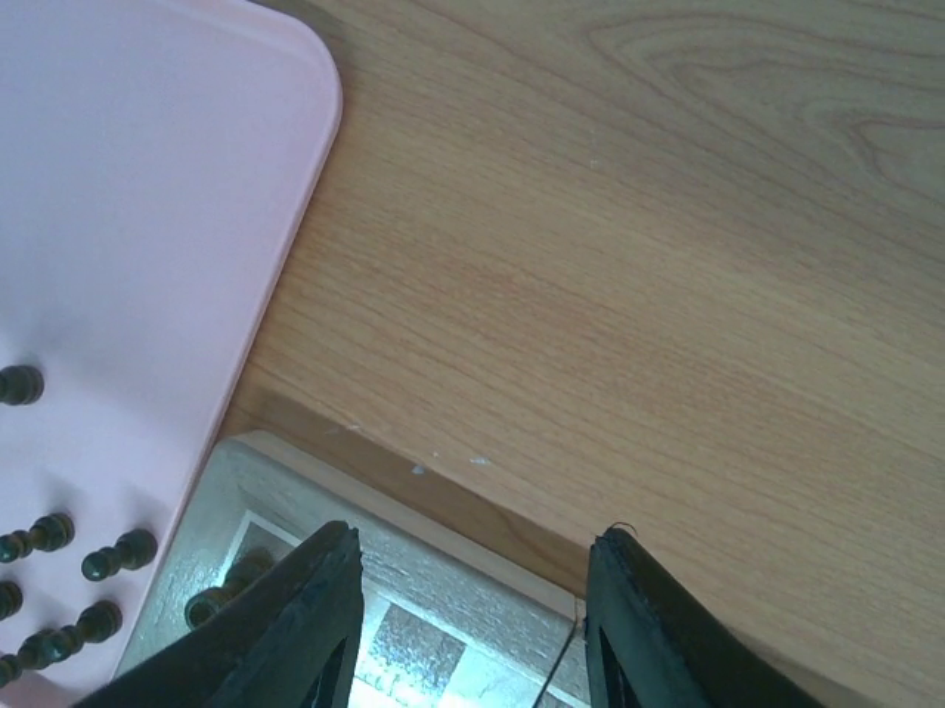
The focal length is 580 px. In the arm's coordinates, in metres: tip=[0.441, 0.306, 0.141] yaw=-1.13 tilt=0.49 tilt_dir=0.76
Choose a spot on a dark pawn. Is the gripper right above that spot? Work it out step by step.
Dark pawn: at (133, 552)
Spot straight below the gripper: (535, 449)
Gap right in the image ≈ -0.160 m
Gap up in the image ≈ -0.046 m
Image right, in the arm's axes = (cos(yaw), sin(yaw)) = (cos(-1.13), sin(-1.13)) = (0.427, -0.904)
Image up, in the arm's axes = (-sin(yaw), cos(yaw)) = (0.904, 0.427)
Move = gap right · image right + gap up · image up = -0.160 · (0.427, -0.904) + (-0.046) · (0.904, 0.427) = (-0.110, 0.125) m
Target = tip + move = (0.441, 0.306) + (-0.110, 0.125) = (0.331, 0.431) m
Length of the move = √((-0.110)² + 0.125²) = 0.167 m
Lined up (within 0.02 m)? 0.167 ≥ 0.02, so no
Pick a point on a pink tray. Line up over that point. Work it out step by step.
Pink tray: at (169, 126)
Spot straight below the gripper: (535, 449)
Gap right in the image ≈ -0.152 m
Gap up in the image ≈ 0.129 m
Image right, in the arm's axes = (cos(yaw), sin(yaw)) = (cos(-1.13), sin(-1.13)) = (0.427, -0.904)
Image up, in the arm's axes = (-sin(yaw), cos(yaw)) = (0.904, 0.427)
Move = gap right · image right + gap up · image up = -0.152 · (0.427, -0.904) + 0.129 · (0.904, 0.427) = (0.052, 0.192) m
Target = tip + move = (0.441, 0.306) + (0.052, 0.192) = (0.493, 0.498) m
Length of the move = √(0.052² + 0.192²) = 0.199 m
Already lined up (within 0.02 m)? 0.199 ≥ 0.02, so no
